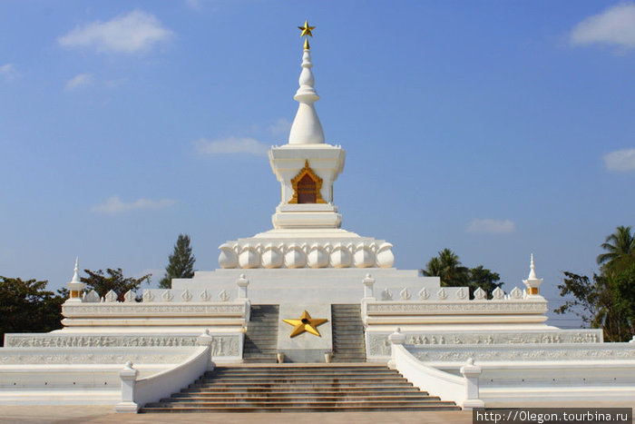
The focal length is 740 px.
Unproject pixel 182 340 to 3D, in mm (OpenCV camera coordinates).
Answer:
(-4243, 4028, 23453)

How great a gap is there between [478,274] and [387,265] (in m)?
33.2

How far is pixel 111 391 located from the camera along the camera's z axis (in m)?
19.8

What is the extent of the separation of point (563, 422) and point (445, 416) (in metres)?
2.55

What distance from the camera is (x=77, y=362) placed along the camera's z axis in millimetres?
21172

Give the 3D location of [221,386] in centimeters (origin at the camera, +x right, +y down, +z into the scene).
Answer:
(-256, 467, 1995)

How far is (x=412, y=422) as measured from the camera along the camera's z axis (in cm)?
1576

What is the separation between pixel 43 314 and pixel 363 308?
77.8 ft

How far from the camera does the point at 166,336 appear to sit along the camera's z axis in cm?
2366

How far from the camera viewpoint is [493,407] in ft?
59.6

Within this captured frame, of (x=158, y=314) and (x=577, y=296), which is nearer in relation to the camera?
(x=158, y=314)

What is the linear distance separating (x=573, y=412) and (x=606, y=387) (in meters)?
3.87

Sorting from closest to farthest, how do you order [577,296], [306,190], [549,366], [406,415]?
[406,415], [549,366], [306,190], [577,296]

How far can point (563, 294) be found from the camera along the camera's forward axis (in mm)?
46938

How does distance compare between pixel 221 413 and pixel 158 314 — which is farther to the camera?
pixel 158 314

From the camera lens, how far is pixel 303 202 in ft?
123

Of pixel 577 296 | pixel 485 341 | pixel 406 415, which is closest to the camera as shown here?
pixel 406 415

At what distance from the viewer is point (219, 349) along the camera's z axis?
945 inches

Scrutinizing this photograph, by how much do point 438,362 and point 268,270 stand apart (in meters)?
12.5

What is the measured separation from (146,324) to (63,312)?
3124mm

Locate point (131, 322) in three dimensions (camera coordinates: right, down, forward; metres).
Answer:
(-6.73, 4.02, 27.03)

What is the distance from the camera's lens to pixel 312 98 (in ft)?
128

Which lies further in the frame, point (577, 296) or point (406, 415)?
point (577, 296)
